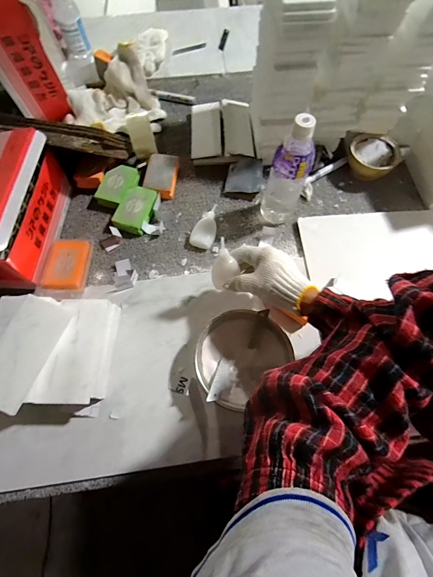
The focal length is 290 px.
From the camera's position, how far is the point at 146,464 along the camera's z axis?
0.431 m

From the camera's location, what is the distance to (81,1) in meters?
1.201

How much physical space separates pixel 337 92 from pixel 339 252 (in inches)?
11.43

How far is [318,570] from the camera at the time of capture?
0.145m

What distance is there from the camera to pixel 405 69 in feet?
1.651

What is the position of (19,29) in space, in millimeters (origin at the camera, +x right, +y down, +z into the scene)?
(-351, -463, 519)

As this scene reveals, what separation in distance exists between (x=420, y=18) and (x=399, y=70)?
69mm

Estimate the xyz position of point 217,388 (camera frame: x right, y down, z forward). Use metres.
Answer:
(0.002, 0.146, 0.424)

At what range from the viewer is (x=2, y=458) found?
1.391ft

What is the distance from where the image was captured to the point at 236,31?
0.821 m

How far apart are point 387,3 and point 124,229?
546 mm

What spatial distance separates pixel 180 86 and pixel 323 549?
0.899 m

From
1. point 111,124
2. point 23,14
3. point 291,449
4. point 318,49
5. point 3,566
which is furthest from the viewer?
point 3,566

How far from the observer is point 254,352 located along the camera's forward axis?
1.508ft

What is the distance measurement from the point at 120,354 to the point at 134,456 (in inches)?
6.00

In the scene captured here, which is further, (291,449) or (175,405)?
(175,405)

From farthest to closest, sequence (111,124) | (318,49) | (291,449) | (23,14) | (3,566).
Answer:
(3,566), (111,124), (23,14), (318,49), (291,449)

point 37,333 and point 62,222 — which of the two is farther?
point 62,222

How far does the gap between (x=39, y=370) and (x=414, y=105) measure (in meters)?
0.798

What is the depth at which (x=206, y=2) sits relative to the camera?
1308 millimetres

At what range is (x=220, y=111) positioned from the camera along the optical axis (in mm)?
686

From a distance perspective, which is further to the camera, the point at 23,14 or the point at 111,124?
the point at 111,124

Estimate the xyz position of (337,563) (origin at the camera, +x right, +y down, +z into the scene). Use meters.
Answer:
(0.063, 0.144, 0.152)
